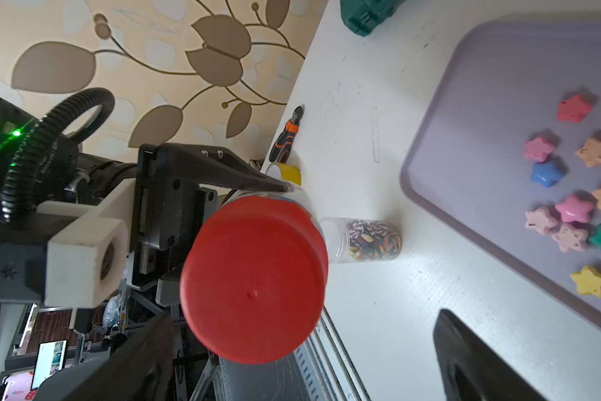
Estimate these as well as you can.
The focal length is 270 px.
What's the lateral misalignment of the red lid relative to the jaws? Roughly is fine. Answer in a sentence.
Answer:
Relative to the jaws, the side-to-side position of the red lid is 0.02 meters to the left.
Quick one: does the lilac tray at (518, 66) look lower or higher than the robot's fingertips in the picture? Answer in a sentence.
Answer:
The lilac tray at (518, 66) is higher in the picture.
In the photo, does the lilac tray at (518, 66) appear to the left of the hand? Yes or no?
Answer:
no
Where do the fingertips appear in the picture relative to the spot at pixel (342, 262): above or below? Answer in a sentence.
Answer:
In the picture, the fingertips are below the spot at pixel (342, 262).
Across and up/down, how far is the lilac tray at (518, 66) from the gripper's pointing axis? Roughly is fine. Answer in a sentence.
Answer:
Aligning the claw with the lilac tray at (518, 66) in the gripper's own frame takes 0.23 meters to the right and 0.05 meters up.
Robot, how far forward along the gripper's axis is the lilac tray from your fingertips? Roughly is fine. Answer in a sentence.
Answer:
The approach-axis offset between the TCP and the lilac tray is 0.25 meters.
